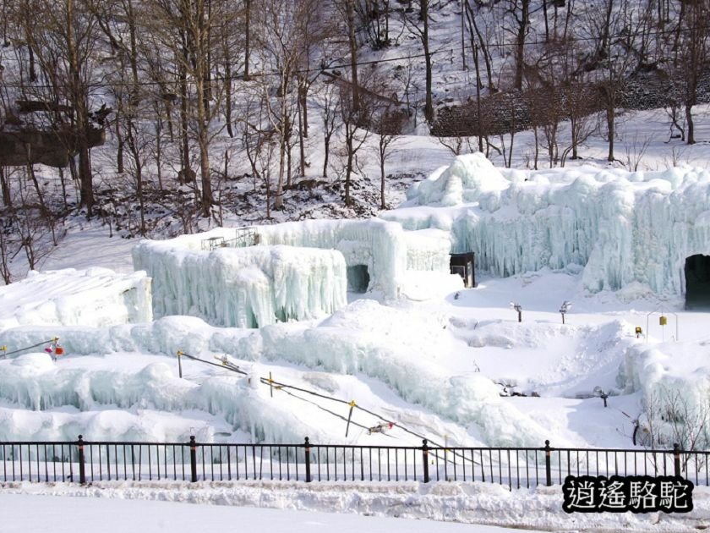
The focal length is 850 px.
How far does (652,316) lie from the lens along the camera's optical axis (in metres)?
27.2

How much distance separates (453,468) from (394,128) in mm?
41171

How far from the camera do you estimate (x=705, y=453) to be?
12.7 meters

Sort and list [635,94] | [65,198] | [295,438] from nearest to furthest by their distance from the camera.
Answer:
[295,438]
[65,198]
[635,94]

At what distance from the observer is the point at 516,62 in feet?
193

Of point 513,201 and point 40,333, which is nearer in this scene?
point 40,333

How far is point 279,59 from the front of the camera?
53510 millimetres

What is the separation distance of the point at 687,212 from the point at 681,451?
17.9m

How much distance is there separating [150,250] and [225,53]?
24.0m

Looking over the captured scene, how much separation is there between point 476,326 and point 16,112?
37.1 m

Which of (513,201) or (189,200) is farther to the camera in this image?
(189,200)

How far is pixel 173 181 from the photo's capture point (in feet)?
162

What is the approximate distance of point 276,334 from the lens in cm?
1997

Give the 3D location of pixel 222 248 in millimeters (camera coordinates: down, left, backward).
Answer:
(-593, 4314, -27806)

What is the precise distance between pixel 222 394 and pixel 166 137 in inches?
1496

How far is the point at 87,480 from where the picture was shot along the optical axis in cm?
1400

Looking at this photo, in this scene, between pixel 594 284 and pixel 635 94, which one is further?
pixel 635 94

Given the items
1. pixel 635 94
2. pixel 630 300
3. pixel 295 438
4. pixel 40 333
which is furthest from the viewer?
pixel 635 94

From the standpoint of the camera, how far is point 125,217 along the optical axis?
4512cm

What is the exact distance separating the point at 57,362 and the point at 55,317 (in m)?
3.64

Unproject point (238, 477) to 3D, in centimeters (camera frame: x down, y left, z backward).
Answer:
(343, 189, -1387)

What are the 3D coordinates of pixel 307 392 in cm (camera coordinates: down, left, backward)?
(258, 98, -1753)

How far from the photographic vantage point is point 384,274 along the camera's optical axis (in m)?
30.6
